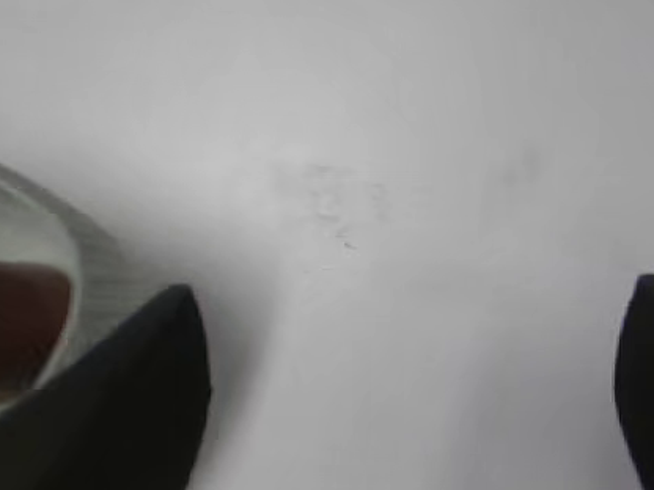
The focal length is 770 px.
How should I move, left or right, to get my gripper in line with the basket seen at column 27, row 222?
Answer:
Left, as far as I can tell.
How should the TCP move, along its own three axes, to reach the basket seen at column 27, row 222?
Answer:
It's 0.202 meters left, 0.116 meters down and 0.275 meters forward.
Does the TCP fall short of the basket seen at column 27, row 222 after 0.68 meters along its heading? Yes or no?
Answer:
no
